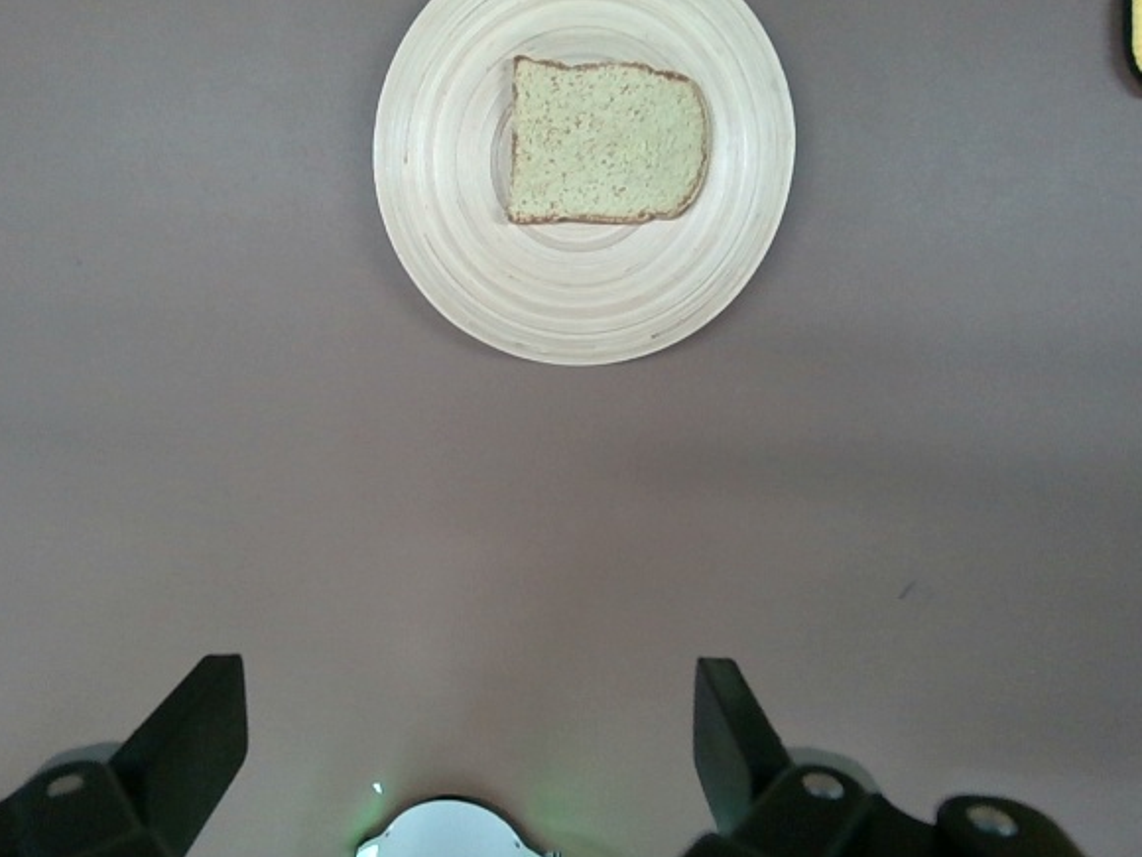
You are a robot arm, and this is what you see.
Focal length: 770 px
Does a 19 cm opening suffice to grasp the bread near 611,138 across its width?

yes

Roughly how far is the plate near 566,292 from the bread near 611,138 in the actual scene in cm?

From the plate near 566,292 to the bread near 611,138 it is 11.7 cm.

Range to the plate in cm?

From the viewpoint of this photo, the plate is 59.3 cm away.

